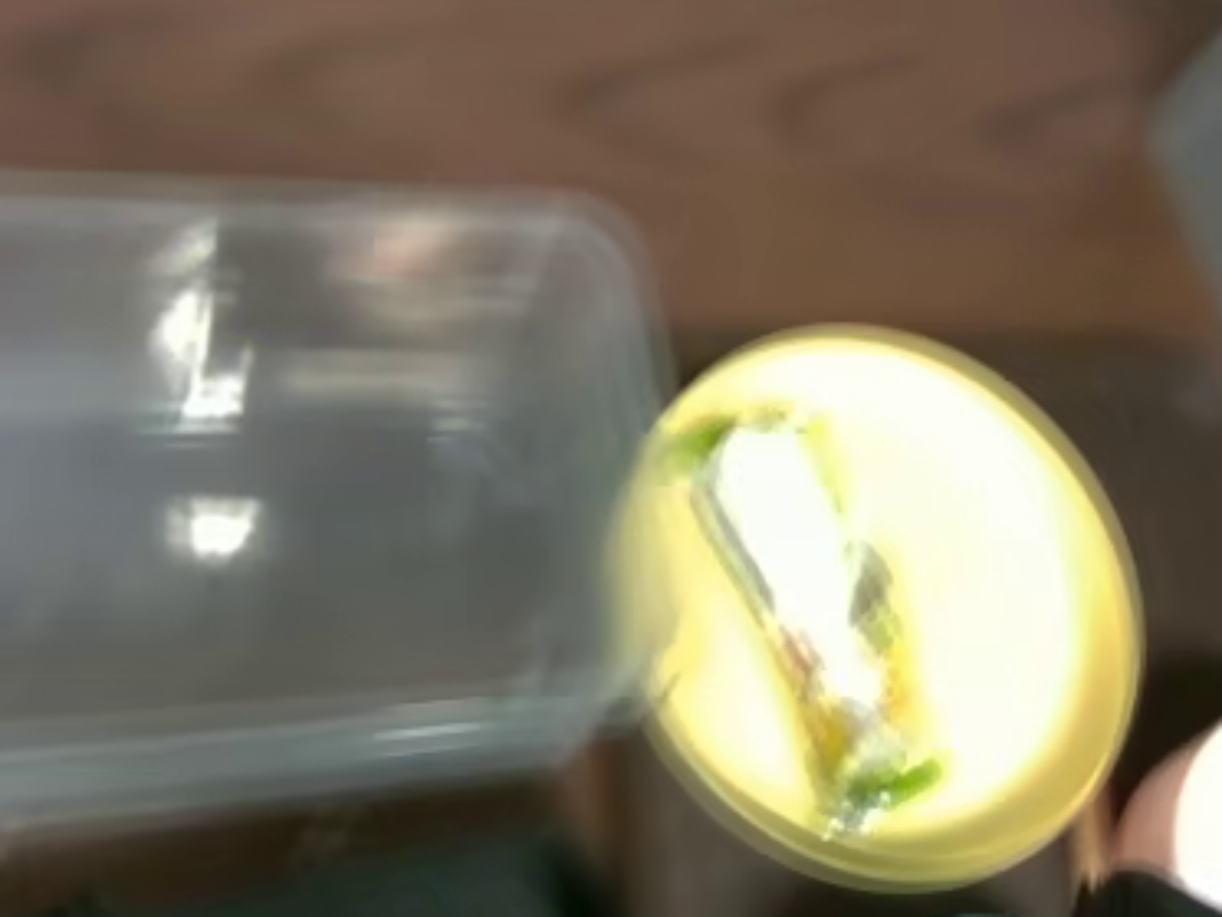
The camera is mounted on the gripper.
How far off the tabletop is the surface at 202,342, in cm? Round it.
Around 3 cm
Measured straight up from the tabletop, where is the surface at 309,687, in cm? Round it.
Around 0 cm
